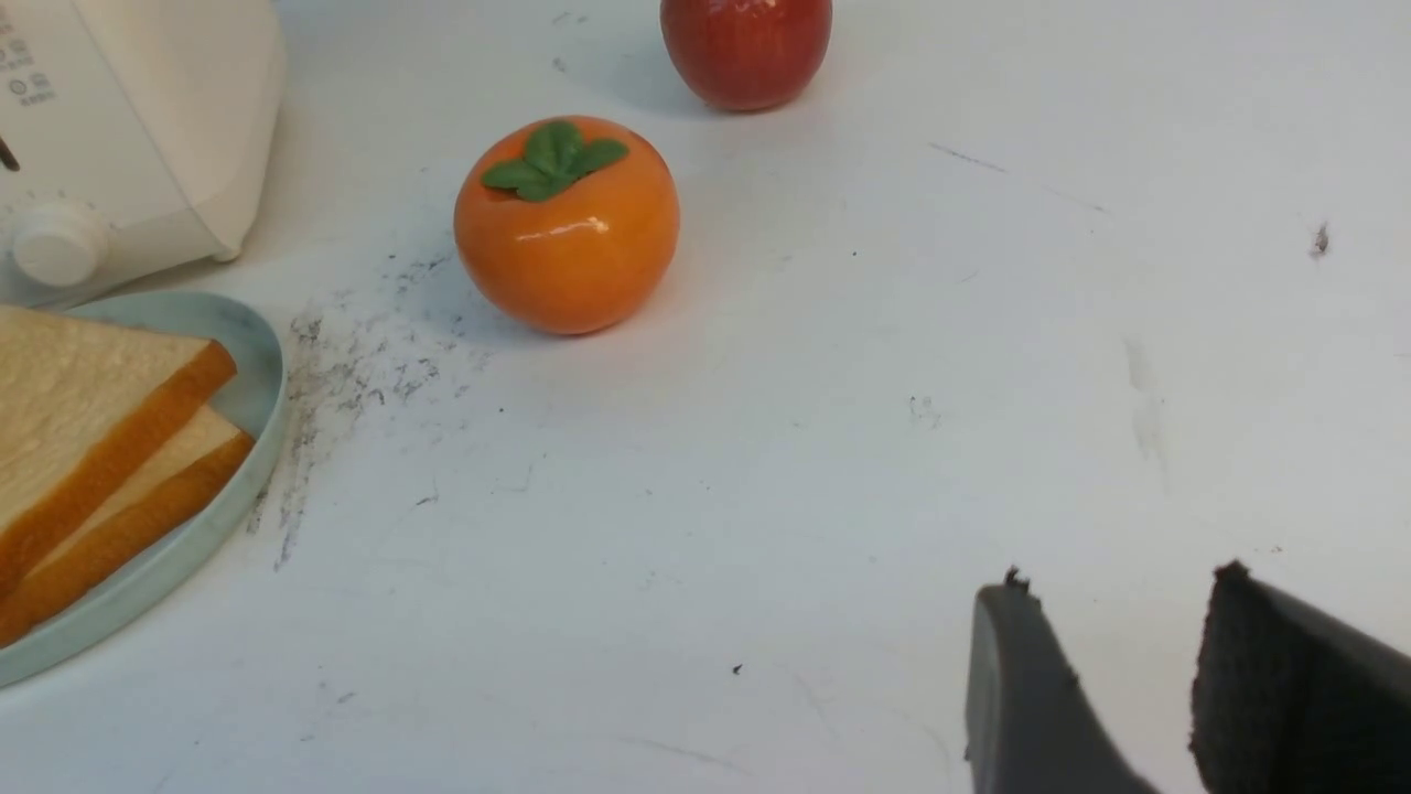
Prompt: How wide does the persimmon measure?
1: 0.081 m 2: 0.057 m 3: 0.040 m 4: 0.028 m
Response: 1

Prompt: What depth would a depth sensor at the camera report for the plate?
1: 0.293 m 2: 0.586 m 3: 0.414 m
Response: 3

